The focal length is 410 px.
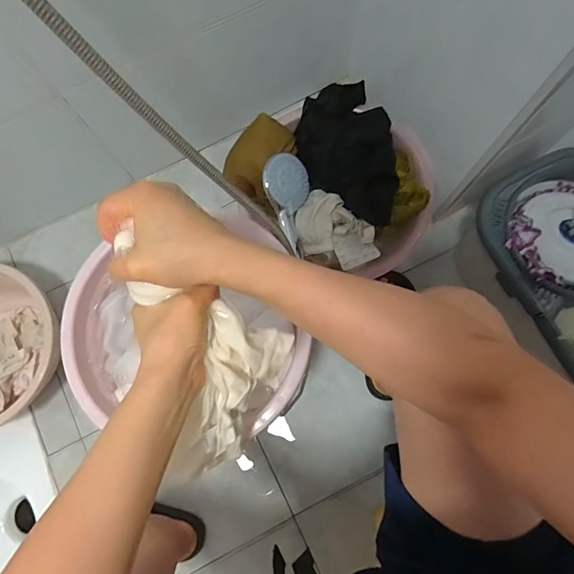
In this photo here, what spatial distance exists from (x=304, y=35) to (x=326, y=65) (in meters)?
0.066

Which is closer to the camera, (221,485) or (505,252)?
(505,252)

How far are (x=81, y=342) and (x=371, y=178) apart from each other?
20.68 inches

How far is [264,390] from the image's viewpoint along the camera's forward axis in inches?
21.25

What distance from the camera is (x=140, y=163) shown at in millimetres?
870

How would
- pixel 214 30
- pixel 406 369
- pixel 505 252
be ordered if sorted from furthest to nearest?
pixel 214 30, pixel 505 252, pixel 406 369

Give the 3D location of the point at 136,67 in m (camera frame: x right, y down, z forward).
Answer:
(-0.268, -0.390, 0.722)

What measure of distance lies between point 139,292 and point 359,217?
470 millimetres

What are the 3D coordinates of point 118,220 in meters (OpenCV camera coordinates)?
(-0.125, -0.050, 0.302)

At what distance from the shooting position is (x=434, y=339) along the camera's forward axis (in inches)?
10.38

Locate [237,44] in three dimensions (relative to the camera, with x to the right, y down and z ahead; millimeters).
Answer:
(-90, -436, 729)

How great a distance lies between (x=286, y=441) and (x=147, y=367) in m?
0.534

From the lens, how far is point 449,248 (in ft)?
2.770

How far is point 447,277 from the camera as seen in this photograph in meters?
0.823

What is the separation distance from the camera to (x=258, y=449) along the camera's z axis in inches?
29.99

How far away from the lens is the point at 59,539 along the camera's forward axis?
0.742ft

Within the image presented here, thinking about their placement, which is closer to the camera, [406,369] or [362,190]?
[406,369]

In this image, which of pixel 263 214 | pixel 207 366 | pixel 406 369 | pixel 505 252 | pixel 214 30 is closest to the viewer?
pixel 406 369

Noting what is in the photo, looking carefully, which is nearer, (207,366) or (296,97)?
(207,366)

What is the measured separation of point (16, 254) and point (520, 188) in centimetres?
96.7

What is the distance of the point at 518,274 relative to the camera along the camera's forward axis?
0.605 metres

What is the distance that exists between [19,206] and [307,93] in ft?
2.555

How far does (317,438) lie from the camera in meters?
0.760
